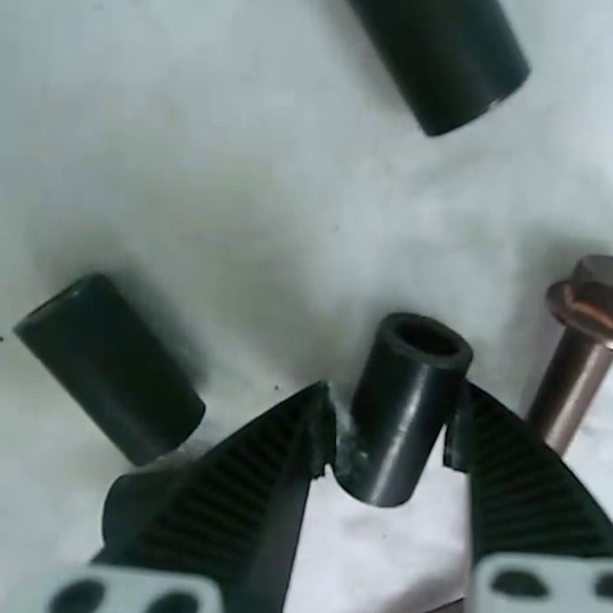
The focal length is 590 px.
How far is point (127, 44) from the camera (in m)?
0.103
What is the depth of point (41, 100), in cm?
10.6
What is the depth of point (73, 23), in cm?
10.1
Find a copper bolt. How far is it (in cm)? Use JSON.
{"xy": [595, 331], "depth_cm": 11.1}
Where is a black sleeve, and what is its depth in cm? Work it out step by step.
Position in the image: (408, 396)
Edge pixels: (359, 500), (437, 320)
Apparent size = √((437 − 359)² + (500 − 320)²) = 196 px
Physical size ≈ 4.1 cm
Distance from the camera = focal length × physical size ÷ apparent size = 590 × 4.1 ÷ 196 = 12.3 cm
